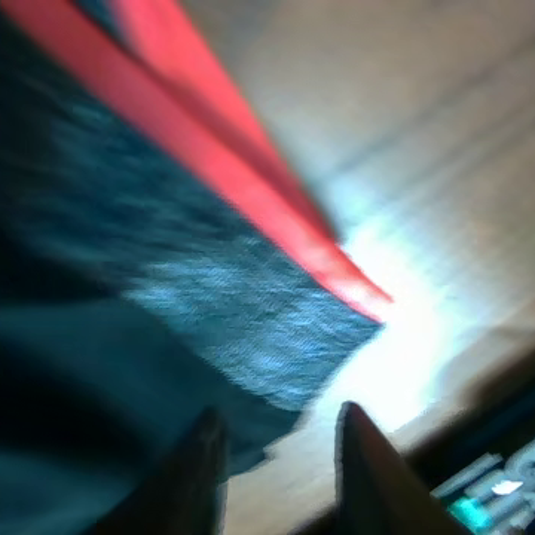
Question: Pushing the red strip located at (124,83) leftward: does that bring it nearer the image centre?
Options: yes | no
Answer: no

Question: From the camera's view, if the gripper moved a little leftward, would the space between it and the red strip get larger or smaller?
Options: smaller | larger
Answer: smaller

